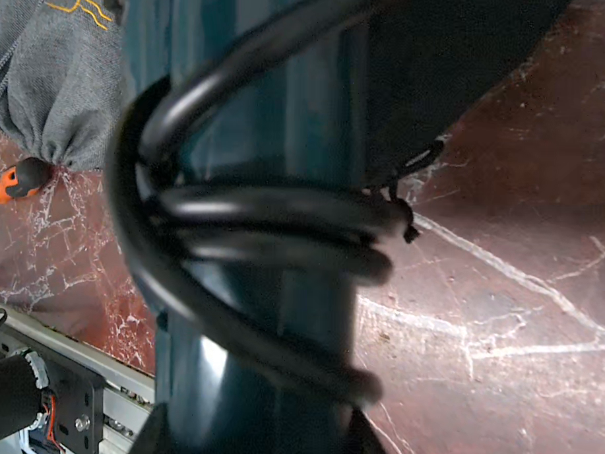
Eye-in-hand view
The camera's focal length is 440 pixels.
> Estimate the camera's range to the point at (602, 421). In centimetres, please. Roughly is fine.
21 centimetres
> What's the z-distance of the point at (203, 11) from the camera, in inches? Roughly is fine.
2 inches
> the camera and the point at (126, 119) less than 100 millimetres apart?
Yes
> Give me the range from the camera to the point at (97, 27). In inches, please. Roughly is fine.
9 inches
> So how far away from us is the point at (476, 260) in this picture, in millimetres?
220 millimetres
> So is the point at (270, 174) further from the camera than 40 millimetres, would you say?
Yes
